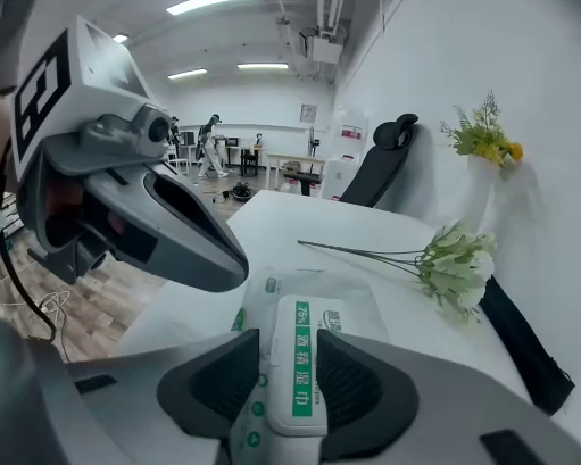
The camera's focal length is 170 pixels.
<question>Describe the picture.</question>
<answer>A gripper's dark jaws are at a pack of wipes on a white table, with white flowers beside it, a vase of yellow flowers, and a workshop-like room with desks and a robot in the background.</answer>
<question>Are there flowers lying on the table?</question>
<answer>Yes, white flowers with green stems are lying on the table.</answer>
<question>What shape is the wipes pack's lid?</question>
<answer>The lid is a rectangle with rounded corners.</answer>
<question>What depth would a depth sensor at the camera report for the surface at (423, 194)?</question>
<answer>58.3 centimetres</answer>
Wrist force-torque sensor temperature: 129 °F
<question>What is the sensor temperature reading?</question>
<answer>129 °F</answer>
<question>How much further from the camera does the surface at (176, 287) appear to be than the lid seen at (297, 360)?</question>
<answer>8.7 centimetres</answer>
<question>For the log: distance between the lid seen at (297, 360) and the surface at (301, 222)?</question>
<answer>31.9 centimetres</answer>
